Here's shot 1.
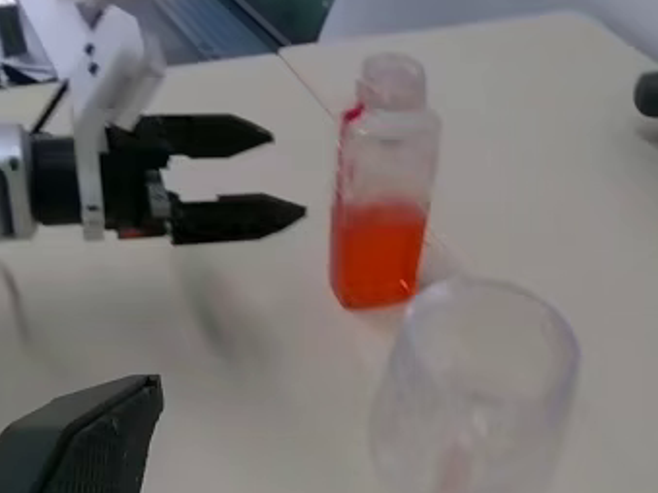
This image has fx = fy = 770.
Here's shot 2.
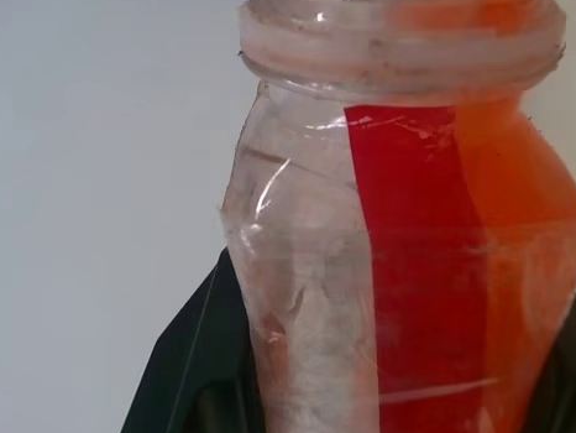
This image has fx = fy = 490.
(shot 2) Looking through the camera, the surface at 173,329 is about 2.7 in away.
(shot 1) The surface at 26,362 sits 17.5 in from the camera.
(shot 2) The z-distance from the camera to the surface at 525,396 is 2.5 in.
